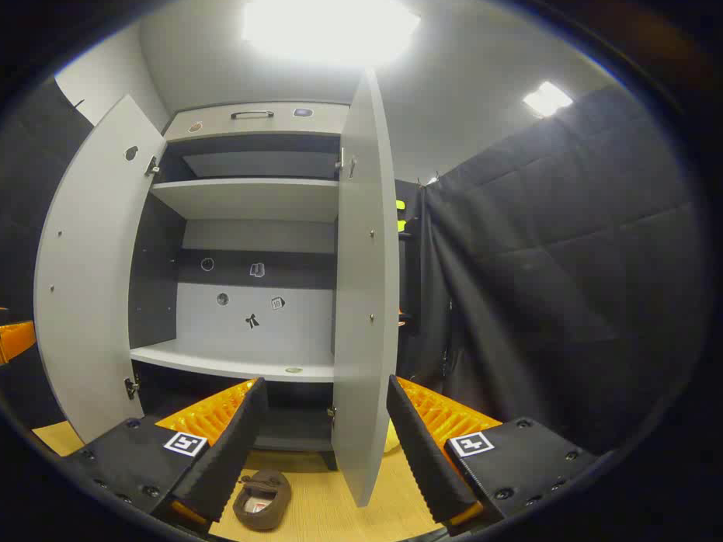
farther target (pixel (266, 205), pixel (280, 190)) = Pixel (266, 205)
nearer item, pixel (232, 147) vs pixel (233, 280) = Pixel (232, 147)
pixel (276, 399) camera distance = 61.5 cm
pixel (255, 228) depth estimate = 72.7 cm
